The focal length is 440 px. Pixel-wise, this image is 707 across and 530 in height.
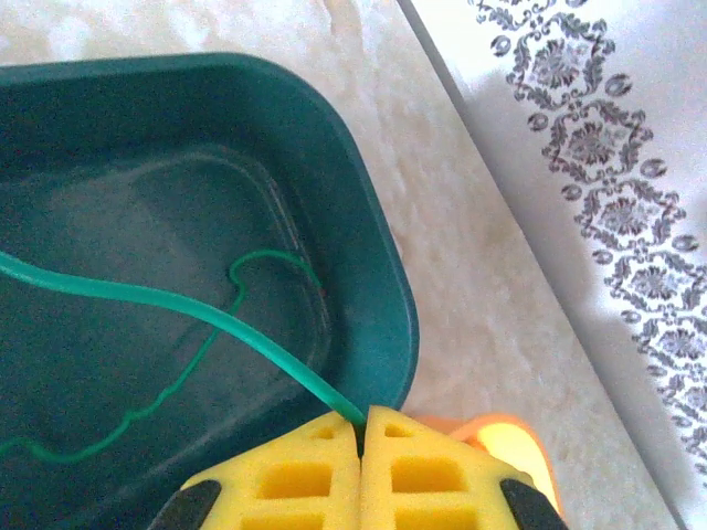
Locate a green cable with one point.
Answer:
[166,304]

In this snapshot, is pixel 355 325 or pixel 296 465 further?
pixel 355 325

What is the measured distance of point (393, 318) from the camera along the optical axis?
19.9 cm

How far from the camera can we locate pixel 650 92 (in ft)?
0.85

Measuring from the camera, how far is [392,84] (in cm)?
29.7

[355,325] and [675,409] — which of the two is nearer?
[355,325]

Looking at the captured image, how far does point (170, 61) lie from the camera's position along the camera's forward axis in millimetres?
149

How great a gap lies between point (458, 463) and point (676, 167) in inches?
11.62

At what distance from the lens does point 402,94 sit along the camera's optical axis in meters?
0.30

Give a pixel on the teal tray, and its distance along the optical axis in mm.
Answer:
(387,265), 195 mm

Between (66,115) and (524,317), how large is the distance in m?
0.32

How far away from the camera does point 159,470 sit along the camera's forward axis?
18.7 cm

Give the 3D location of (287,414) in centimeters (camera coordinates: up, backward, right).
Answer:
(-7.0, -21.0, -3.2)

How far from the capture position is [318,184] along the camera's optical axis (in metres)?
0.20

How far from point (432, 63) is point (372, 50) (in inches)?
2.21

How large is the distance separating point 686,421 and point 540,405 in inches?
5.99

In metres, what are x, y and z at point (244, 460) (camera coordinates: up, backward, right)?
(-0.031, -0.069, -0.018)

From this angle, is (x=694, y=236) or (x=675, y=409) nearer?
(x=694, y=236)

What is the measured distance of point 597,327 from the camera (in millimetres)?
381
